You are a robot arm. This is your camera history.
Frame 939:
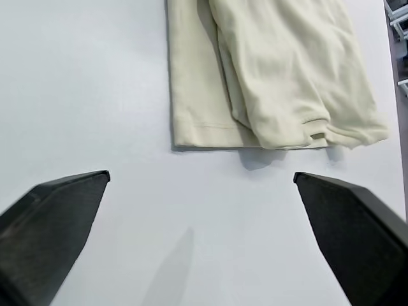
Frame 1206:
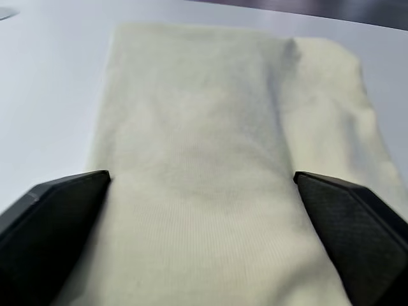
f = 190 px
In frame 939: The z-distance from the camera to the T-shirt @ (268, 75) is 8.1 inches.
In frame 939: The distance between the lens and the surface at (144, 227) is 5.8 inches.
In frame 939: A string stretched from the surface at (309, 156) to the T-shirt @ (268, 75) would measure 5.0 inches.
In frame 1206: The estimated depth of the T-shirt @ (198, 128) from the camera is 4.1 inches.
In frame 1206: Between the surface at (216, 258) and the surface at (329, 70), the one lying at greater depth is the surface at (329, 70).
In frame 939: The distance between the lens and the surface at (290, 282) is 8.7 inches.
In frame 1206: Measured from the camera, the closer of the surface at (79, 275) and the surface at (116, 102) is the surface at (79, 275).
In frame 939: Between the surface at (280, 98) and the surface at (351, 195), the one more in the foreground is the surface at (351, 195).
